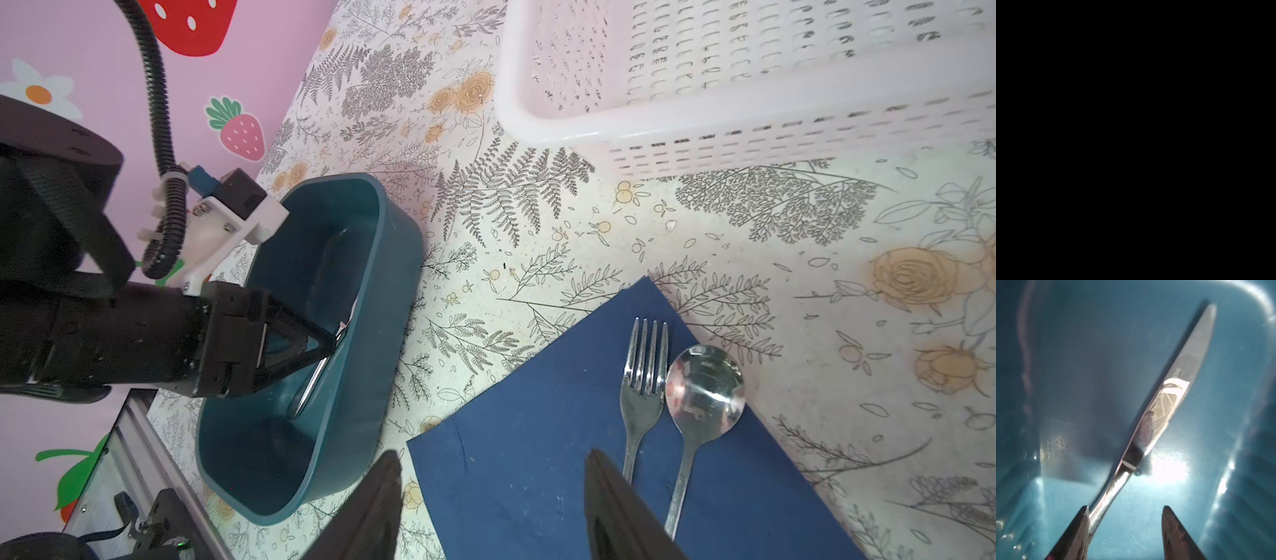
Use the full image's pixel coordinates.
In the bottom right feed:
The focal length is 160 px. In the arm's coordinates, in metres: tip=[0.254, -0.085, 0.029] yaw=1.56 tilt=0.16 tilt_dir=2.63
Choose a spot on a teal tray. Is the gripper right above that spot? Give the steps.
Teal tray: pixel (1253, 291)
Spot straight below the gripper: (1122, 490)
Offset right in the image ≈ 0.066 m
Offset up in the image ≈ 0.110 m
Image right, in the arm's axes = (cos(yaw), sin(yaw)) = (cos(1.56), sin(1.56)) = (0.011, 1.000)
Image up, in the arm's axes = (-sin(yaw), cos(yaw)) = (-1.000, 0.011)
Move = offset right × image right + offset up × image up = 0.066 × (0.011, 1.000) + 0.110 × (-1.000, 0.011) = (-0.109, 0.067) m
New position = tip + move = (0.254, -0.085) + (-0.109, 0.067) = (0.145, -0.018) m
Length of the move = √((-0.109)² + 0.067²) = 0.128 m
Lined up (within 0.02 m)? 0.128 ≥ 0.02, so no
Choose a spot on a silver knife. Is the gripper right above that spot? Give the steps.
Silver knife: pixel (1175, 380)
Spot straight below the gripper: (1122, 490)
Offset right in the image ≈ 0.029 m
Offset up in the image ≈ 0.069 m
Image right, in the arm's axes = (cos(yaw), sin(yaw)) = (cos(1.56), sin(1.56)) = (0.011, 1.000)
Image up, in the arm's axes = (-sin(yaw), cos(yaw)) = (-1.000, 0.011)
Move = offset right × image right + offset up × image up = 0.029 × (0.011, 1.000) + 0.069 × (-1.000, 0.011) = (-0.069, 0.030) m
New position = tip + move = (0.254, -0.085) + (-0.069, 0.030) = (0.185, -0.055) m
Length of the move = √((-0.069)² + 0.030²) = 0.075 m
Lined up (within 0.02 m)? 0.075 ≥ 0.02, so no
